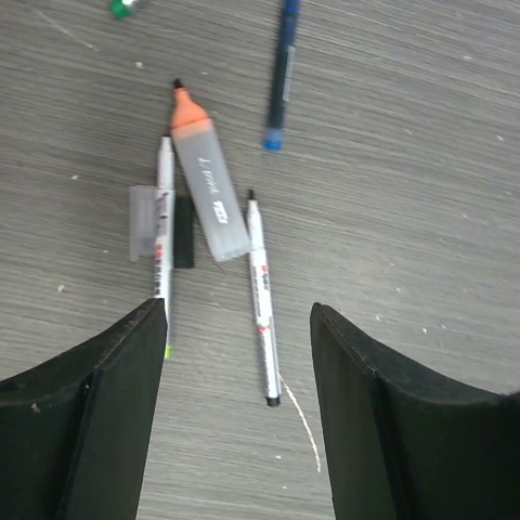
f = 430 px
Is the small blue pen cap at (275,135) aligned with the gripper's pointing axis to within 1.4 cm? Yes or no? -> No.
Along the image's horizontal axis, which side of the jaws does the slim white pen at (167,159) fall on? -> Left.
